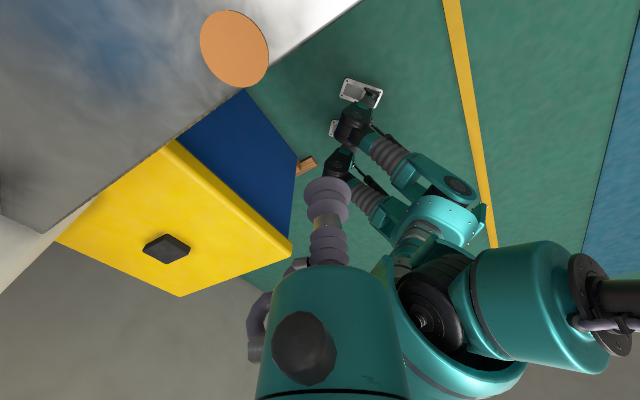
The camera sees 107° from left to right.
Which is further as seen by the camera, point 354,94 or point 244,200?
point 354,94

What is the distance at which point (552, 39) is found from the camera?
100.3 centimetres

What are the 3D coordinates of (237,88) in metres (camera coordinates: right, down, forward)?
(-0.111, -0.150, 0.322)

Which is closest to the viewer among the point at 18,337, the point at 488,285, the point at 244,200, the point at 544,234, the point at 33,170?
the point at 488,285

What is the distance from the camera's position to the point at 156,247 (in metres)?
0.788

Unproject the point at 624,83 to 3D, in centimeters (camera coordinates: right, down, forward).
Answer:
(141.5, -54.1, 111.3)

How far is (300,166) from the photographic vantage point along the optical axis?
4.532 feet

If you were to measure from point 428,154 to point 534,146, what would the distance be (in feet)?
1.919

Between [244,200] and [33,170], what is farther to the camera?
[244,200]

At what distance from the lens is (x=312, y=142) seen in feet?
4.351

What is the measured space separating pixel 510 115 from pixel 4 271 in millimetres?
1852

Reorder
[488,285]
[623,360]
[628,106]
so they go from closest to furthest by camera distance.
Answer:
[488,285] → [628,106] → [623,360]

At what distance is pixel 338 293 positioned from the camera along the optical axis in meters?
0.064

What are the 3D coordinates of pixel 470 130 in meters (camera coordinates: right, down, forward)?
(0.797, -0.368, 1.268)

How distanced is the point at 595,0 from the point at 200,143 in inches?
60.93

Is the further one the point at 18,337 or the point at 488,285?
the point at 18,337

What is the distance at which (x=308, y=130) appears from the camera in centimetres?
127.7

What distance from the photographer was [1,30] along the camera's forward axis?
27.7cm

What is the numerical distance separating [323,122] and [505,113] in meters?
0.927

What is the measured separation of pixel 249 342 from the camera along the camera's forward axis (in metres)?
0.075

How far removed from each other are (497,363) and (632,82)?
5.463 feet

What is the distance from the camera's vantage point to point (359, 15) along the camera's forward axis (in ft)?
3.103

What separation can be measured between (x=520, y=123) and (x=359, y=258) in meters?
1.432
